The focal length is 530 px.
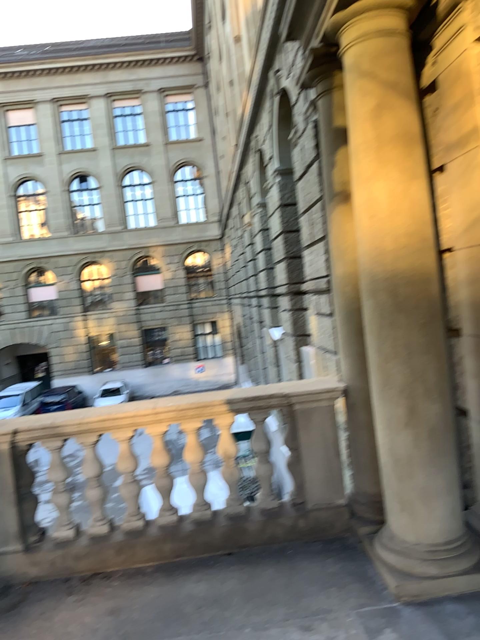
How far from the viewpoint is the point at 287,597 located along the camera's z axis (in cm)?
286

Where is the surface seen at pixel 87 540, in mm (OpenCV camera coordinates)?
(-990, 1483, 3465)

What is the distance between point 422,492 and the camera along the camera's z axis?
2797 millimetres

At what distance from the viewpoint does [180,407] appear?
136 inches

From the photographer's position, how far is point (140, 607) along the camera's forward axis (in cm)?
292

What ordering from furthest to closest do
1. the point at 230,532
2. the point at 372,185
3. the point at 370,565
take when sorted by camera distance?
the point at 230,532
the point at 370,565
the point at 372,185

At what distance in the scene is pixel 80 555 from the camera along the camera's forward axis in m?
3.42

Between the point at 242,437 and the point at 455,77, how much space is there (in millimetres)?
2488

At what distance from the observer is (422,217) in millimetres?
2805

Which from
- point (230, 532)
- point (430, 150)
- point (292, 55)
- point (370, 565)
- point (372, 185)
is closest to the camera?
point (372, 185)

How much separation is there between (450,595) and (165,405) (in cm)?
193

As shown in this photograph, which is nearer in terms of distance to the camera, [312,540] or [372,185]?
[372,185]

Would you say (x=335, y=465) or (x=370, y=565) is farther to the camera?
(x=335, y=465)

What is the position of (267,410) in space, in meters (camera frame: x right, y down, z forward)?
(0.19, 0.64, 3.50)

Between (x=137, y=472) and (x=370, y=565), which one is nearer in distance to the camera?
(x=370, y=565)

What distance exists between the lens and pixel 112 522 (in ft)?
11.5

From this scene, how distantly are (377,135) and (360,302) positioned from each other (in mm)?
934

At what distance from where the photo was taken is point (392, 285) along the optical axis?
2.76 metres

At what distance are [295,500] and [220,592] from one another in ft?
2.60

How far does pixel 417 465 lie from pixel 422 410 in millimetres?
292

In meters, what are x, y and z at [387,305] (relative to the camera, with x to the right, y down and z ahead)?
(0.78, -0.04, 2.77)

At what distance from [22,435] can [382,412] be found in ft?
7.24

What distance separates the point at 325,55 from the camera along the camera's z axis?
11.3ft
